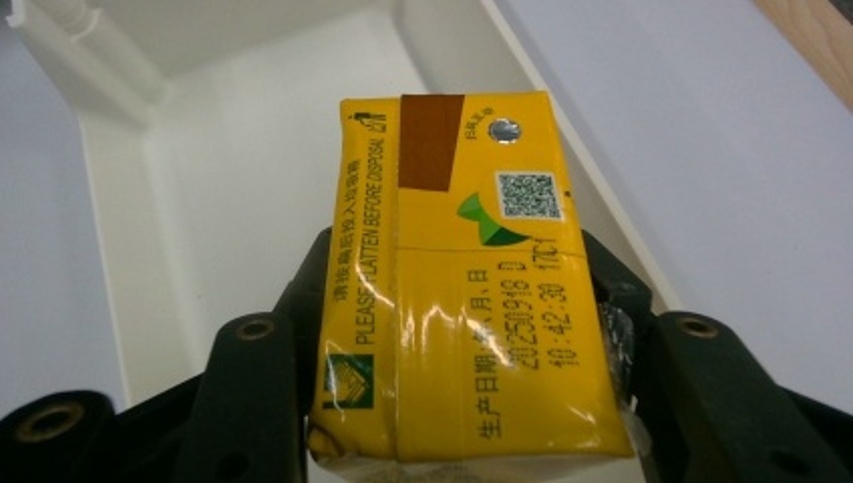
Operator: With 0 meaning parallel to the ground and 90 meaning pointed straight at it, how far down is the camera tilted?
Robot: about 70 degrees
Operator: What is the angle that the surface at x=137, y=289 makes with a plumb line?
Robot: about 28 degrees
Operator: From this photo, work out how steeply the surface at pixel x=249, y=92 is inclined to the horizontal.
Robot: about 2 degrees
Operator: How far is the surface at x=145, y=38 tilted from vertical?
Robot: about 5 degrees
